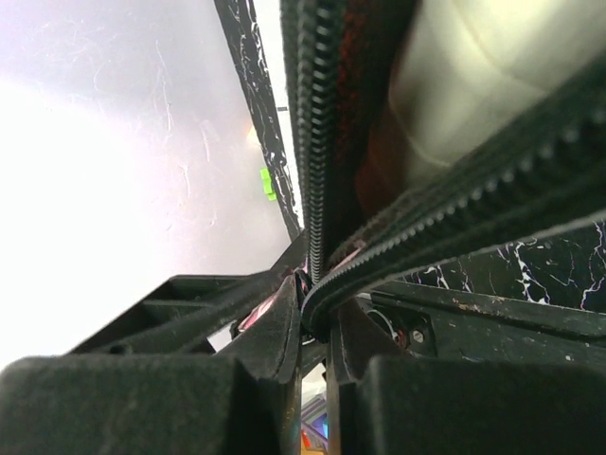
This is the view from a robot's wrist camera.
the point at x=24, y=187 distance from viewpoint	26.4 inches
camera range to the point at x=50, y=166	27.1 inches
farther from camera (the point at x=485, y=294 vs the point at x=172, y=32)	the point at x=172, y=32
